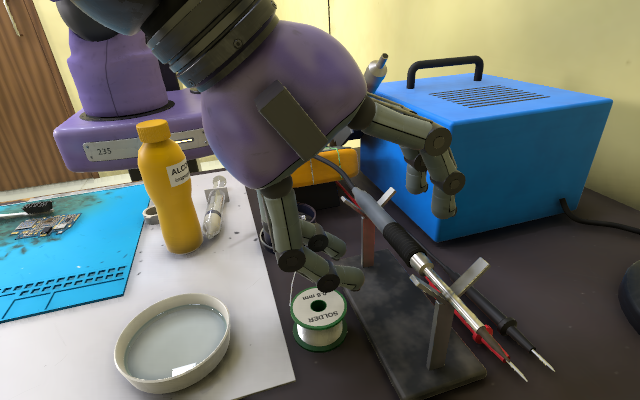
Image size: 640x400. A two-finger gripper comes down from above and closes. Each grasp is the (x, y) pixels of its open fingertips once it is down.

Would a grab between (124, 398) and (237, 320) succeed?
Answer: Yes

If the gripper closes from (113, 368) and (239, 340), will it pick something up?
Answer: Yes

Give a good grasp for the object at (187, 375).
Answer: [[115, 377], [235, 320]]

